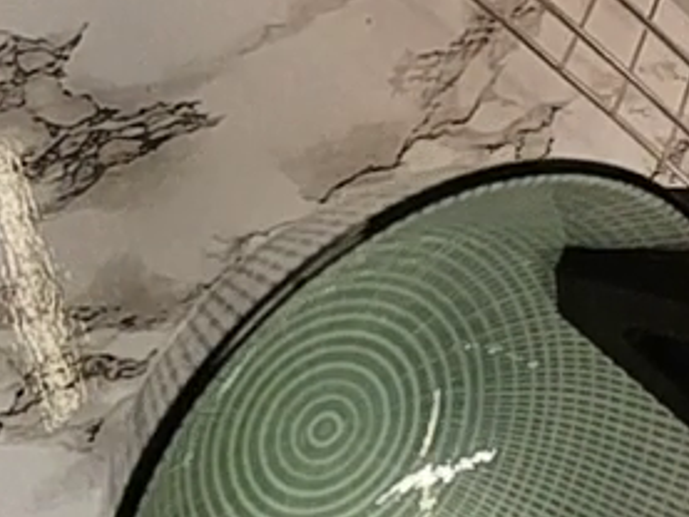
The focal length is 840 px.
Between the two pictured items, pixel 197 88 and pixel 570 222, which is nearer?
pixel 570 222

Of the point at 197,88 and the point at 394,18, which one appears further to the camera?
the point at 394,18

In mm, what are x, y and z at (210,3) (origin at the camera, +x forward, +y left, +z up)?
(297, 49, 94)

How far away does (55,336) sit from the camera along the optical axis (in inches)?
9.81

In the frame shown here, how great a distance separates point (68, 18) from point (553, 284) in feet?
0.687

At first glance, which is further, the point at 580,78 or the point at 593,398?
the point at 580,78

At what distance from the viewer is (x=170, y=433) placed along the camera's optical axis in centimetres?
8.3

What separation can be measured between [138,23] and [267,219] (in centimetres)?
8.4

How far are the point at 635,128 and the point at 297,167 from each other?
0.167 metres

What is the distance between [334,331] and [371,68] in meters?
0.202

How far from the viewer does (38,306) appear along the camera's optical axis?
0.249 m

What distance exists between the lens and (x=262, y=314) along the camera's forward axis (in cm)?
8.5

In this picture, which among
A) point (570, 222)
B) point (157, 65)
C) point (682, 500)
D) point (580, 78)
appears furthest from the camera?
point (580, 78)

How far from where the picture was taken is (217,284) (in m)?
0.272

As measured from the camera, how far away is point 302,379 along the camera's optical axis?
13.5cm

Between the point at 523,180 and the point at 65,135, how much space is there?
0.640ft

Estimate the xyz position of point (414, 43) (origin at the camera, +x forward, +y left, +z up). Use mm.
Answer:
(327, -28, 86)

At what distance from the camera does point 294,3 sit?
0.310 meters

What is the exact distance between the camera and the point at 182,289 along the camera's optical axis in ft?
0.880

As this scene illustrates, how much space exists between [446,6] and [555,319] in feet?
0.741

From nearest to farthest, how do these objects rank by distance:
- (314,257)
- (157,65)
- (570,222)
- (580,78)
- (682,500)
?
1. (314,257)
2. (570,222)
3. (682,500)
4. (157,65)
5. (580,78)

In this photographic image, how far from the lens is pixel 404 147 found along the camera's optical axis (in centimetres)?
31.3

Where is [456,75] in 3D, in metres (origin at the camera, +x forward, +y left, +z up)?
(0.331, -0.045, 0.073)
